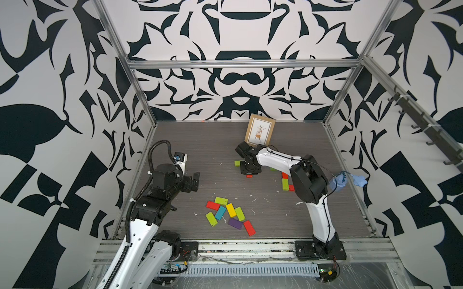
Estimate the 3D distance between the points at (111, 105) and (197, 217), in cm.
65.2
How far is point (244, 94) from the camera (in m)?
1.114
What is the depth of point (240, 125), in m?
1.243
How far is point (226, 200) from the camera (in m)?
0.882
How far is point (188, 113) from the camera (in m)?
1.218
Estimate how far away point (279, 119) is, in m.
1.264
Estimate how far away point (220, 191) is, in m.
0.925
